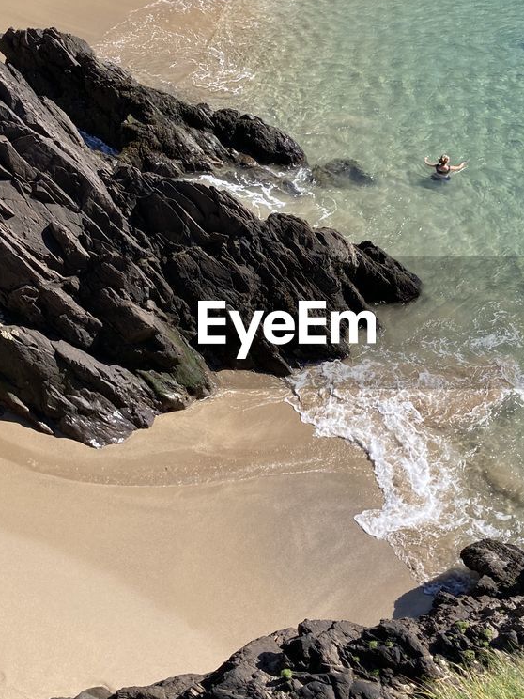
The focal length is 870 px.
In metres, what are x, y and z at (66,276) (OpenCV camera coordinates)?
(-3.33, -1.25, 14.92)

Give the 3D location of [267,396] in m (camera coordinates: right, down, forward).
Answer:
(0.10, 0.83, 15.73)

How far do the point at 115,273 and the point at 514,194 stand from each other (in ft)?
33.6

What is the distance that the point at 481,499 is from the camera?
14.0 meters

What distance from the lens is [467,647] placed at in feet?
29.3

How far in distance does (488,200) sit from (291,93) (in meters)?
6.66

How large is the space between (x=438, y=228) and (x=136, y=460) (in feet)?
29.3

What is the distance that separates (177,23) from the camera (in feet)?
86.1

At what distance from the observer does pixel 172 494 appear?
544 inches

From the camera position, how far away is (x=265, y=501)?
45.4 feet

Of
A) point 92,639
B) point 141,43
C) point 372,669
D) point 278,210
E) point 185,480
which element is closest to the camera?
point 372,669

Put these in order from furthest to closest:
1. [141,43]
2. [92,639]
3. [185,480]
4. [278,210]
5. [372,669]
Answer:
[141,43]
[278,210]
[185,480]
[92,639]
[372,669]

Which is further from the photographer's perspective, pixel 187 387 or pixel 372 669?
pixel 187 387

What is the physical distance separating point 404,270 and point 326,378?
3196 millimetres

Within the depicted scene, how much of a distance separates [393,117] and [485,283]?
6.64 meters

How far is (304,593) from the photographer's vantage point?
41.3 ft

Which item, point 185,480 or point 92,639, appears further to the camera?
point 185,480

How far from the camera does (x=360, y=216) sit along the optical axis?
1948 centimetres

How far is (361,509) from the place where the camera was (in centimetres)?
1383

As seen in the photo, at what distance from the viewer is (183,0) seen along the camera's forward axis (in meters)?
27.3

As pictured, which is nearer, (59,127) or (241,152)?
(59,127)

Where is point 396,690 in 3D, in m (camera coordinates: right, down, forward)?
(1.35, 3.41, 8.80)

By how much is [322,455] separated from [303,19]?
1697 centimetres
